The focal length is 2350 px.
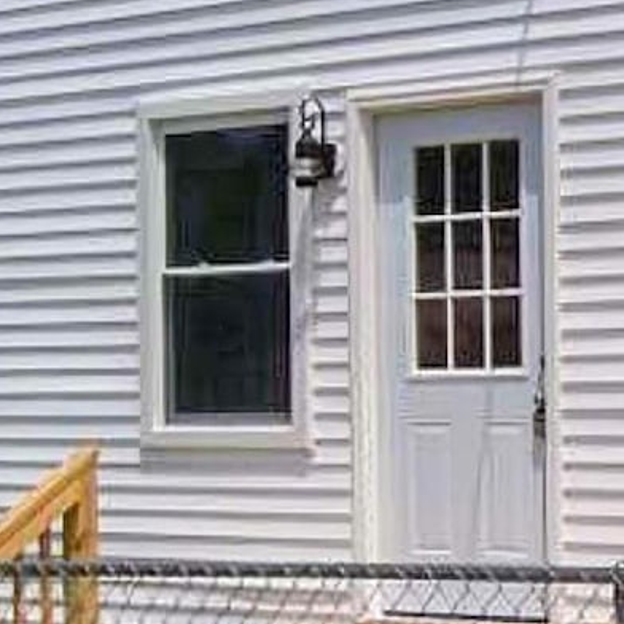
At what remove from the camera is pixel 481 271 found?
32.5ft

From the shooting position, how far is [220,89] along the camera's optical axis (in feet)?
35.5

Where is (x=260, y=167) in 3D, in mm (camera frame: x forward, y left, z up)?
(10699, 235, 654)

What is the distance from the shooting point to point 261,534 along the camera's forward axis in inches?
416

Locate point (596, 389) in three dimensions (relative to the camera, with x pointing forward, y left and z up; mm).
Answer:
(9431, -1143, -310)

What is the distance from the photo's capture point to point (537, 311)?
380 inches

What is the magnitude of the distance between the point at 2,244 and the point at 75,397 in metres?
0.93

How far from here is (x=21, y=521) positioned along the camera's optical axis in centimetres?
905

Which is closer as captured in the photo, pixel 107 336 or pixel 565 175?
pixel 565 175

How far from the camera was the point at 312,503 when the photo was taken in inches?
408

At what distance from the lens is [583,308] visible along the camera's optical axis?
9464mm

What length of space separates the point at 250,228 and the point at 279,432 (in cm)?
96

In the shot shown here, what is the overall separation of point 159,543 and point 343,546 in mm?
1150

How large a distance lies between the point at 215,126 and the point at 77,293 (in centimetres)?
113

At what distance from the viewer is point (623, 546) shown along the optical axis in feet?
30.8

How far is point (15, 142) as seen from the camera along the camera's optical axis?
11.7 metres

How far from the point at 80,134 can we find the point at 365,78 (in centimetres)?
177

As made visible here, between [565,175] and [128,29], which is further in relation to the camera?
[128,29]

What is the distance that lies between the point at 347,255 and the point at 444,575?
475 centimetres

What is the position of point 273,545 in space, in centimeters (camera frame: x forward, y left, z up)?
(1052, 17, -104)
